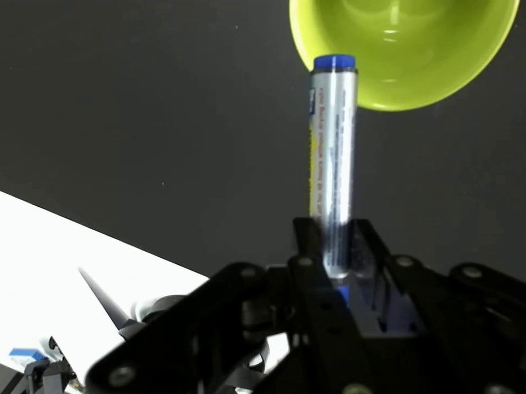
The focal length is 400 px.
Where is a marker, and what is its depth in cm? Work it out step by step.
Position in the image: (333, 74)
Edge pixels: (310, 166), (352, 167)
Size in the image = √((352 - 310)² + (167 - 166)²) = 42 px
True size ≈ 1.6 cm
Depth = focal length · true size / size in the image = 400 · 1.6 / 42 = 15.2 cm
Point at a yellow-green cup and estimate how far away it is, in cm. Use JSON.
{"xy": [424, 42], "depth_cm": 22.4}
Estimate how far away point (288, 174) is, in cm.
35.8
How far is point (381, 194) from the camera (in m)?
0.345
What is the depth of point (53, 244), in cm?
56.2
